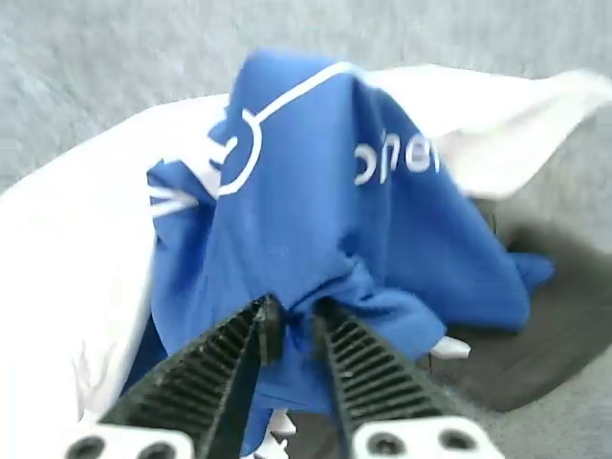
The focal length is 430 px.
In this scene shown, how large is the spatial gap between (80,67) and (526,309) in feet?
0.908

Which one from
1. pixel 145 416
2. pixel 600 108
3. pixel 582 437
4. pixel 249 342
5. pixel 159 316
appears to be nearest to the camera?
pixel 145 416

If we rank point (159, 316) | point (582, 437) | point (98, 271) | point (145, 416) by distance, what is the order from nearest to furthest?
point (145, 416)
point (159, 316)
point (98, 271)
point (582, 437)

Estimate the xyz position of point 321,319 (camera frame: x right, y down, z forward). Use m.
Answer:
(0.007, 0.025, 0.116)

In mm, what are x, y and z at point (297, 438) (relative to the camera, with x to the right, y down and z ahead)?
(1, 92, 188)

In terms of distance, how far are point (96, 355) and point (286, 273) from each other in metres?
0.111

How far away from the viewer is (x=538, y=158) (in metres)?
0.238

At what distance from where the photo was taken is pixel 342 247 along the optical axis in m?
0.124

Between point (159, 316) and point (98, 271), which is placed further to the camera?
point (98, 271)

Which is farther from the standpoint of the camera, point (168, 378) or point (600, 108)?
point (600, 108)

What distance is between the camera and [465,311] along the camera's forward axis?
189mm

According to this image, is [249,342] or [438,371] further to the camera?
[438,371]

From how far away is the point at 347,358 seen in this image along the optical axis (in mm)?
99

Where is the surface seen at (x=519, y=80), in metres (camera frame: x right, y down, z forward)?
(0.125, -0.081, 0.244)

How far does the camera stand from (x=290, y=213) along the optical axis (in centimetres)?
13.1

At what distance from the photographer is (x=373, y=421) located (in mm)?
80

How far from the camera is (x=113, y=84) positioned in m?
0.254

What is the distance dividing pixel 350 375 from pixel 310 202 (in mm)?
51

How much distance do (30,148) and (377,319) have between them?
0.754 feet

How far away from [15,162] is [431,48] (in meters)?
0.250

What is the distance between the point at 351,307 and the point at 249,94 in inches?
2.96

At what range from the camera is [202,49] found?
25.4cm

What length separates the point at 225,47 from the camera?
0.254 m
